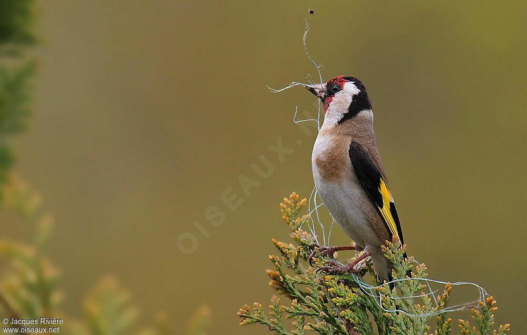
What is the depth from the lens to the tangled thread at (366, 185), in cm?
446.0
